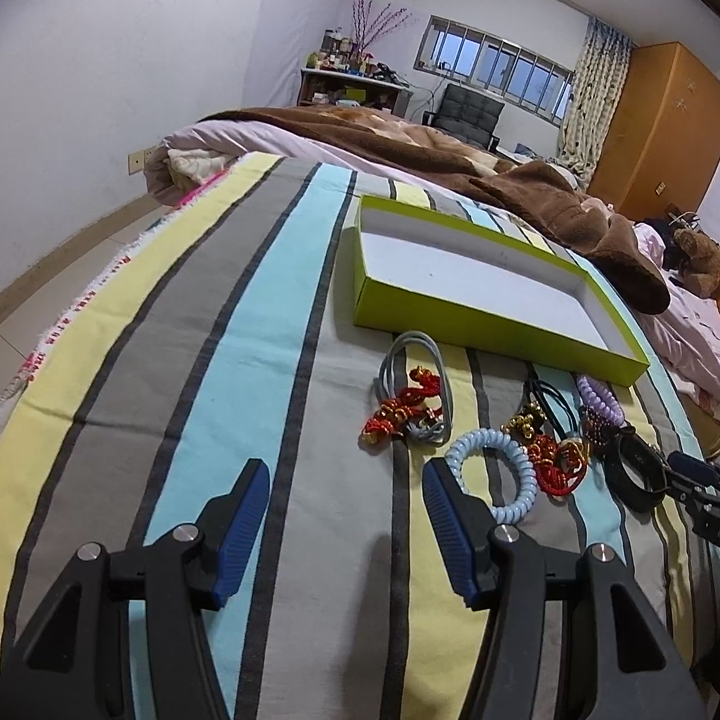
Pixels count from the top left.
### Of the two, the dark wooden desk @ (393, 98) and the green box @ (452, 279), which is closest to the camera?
the green box

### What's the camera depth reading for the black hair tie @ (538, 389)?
20.4 cm

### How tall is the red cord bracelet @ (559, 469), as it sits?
1.9 cm

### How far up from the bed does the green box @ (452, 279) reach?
3.3 cm

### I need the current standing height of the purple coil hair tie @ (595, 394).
1.8 cm

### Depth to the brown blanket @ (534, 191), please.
66.6 cm

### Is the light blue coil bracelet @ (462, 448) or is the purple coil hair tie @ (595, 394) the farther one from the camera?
the purple coil hair tie

